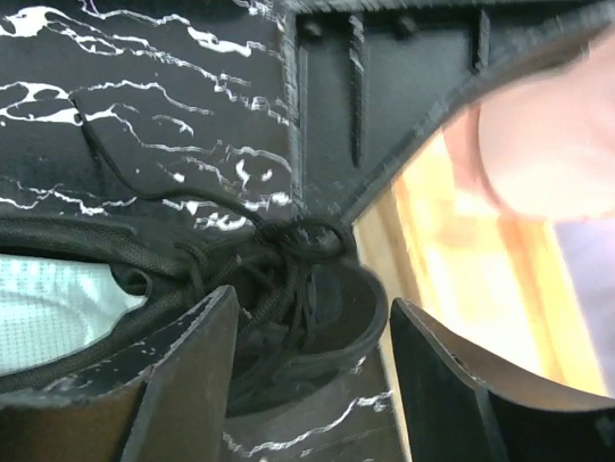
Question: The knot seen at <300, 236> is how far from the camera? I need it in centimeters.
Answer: 16.3 cm

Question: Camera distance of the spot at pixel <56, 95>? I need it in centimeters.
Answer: 26.1 cm

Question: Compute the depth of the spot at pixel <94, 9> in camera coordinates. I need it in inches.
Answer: 11.6 in

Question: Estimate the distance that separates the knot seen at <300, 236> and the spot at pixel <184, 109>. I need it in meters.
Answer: 0.187 m

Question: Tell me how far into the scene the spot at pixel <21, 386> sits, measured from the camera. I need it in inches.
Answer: 5.2 in

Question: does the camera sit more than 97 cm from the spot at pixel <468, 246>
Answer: no

